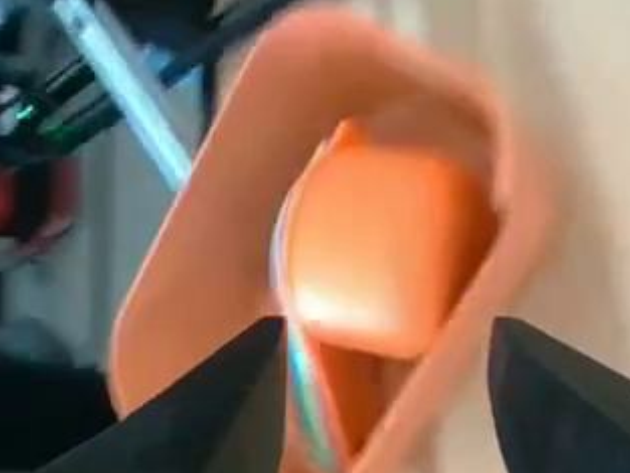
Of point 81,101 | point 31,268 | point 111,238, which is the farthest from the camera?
point 31,268

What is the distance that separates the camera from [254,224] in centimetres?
32.9

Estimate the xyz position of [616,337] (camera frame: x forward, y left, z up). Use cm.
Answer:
(23.6, -11.1, -3.7)

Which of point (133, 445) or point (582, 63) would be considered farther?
point (582, 63)

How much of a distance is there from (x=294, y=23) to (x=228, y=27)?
0.595 ft

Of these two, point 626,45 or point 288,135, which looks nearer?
point 626,45

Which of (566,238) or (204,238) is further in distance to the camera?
(204,238)

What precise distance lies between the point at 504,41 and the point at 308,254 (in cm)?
13.9

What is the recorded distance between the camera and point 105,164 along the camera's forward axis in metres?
2.198

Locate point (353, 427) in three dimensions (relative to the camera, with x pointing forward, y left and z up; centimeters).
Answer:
(25.5, -1.5, -7.5)

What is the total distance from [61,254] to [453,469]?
7.312 ft

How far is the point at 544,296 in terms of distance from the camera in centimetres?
25.7

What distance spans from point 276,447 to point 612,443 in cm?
4.7

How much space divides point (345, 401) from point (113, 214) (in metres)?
1.966

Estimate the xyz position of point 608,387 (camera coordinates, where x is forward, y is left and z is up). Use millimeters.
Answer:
(77, -35, -18)

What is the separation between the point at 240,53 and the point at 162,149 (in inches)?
3.73

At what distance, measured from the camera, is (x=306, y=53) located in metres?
0.276

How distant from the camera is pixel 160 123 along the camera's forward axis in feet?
1.273

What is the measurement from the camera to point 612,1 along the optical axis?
26.0 cm

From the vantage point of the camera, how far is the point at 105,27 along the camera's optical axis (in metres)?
0.385

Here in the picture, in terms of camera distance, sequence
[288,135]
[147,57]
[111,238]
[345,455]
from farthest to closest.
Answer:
1. [111,238]
2. [147,57]
3. [288,135]
4. [345,455]

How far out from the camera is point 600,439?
6.9cm

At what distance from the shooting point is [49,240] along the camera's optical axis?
2.306 metres
